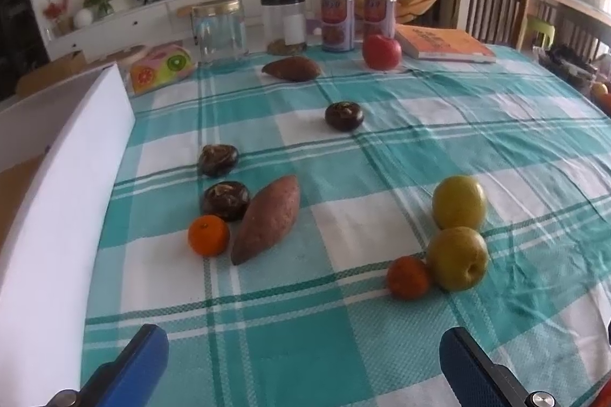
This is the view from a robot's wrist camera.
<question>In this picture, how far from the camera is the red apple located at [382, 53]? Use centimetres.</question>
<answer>Maybe 47.5cm.</answer>
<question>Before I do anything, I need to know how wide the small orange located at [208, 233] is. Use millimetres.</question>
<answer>34mm wide.</answer>
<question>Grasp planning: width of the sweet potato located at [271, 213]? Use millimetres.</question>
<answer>About 37mm, judging by the image.</answer>
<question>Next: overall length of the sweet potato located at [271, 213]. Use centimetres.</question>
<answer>It measures roughly 8.0cm.</answer>
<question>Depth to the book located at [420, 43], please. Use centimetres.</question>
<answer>Estimated at 54.5cm.</answer>
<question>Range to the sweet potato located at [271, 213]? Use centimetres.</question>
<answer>That's 25.4cm.</answer>
